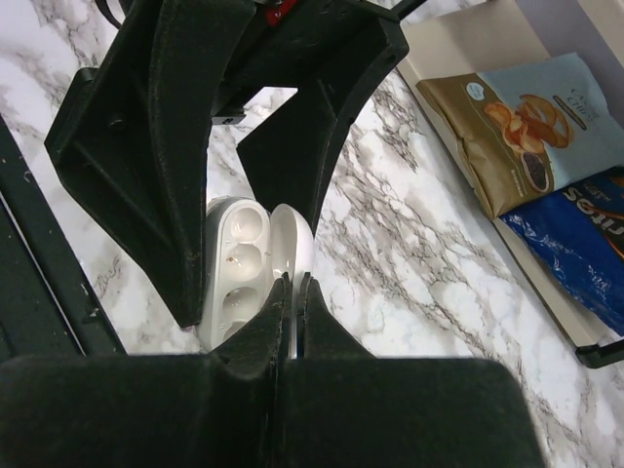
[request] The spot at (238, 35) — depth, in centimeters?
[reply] About 9.8 cm.
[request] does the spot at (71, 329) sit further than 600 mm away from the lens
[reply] No
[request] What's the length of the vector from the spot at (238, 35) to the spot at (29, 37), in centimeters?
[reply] I'd say 43.1 cm.
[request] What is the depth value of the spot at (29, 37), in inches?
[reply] 15.4 in from the camera.
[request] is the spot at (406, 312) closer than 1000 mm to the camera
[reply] Yes
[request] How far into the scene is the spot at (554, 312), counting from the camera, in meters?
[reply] 0.465 m, roughly.
